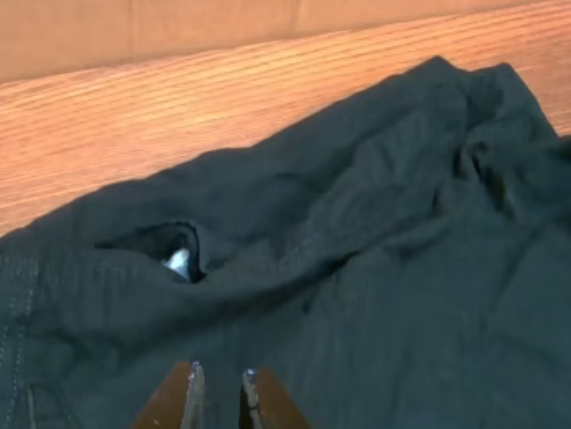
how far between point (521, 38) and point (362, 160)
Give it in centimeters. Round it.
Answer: ~27 centimeters
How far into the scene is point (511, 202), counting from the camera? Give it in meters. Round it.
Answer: ~0.39 meters
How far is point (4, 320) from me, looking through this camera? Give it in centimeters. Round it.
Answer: ~28 centimeters
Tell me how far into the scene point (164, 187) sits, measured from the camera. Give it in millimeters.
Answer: ~348 millimeters
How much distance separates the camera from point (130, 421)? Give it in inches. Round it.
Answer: ~11 inches
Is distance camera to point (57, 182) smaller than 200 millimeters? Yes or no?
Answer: no
